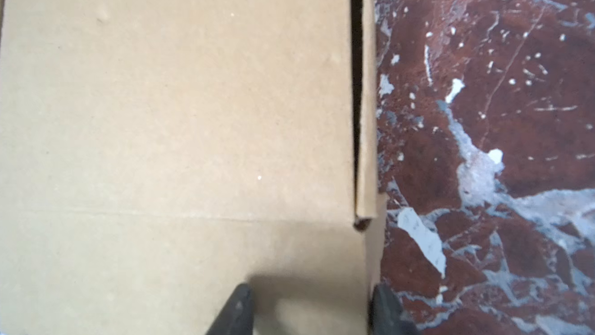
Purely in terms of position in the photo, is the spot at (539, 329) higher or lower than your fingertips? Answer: Lower.
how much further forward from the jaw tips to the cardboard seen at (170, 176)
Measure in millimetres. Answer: 19
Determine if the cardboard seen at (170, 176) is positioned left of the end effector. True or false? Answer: True.
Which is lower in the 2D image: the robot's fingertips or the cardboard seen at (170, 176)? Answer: The robot's fingertips.
